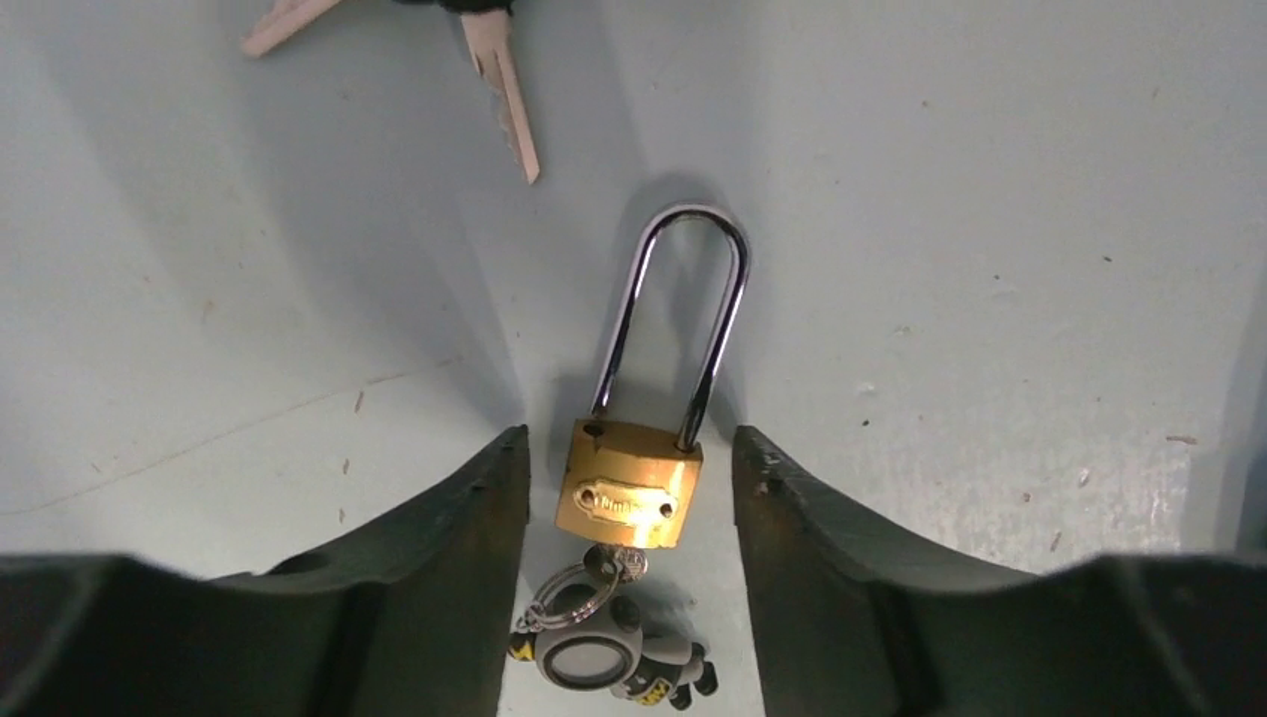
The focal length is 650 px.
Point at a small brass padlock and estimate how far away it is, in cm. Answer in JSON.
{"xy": [635, 463], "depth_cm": 13.5}
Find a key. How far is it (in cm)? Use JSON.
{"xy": [495, 59], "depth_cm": 11.8}
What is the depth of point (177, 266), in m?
0.138
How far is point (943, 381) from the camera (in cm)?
14.5
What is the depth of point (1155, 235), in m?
0.131
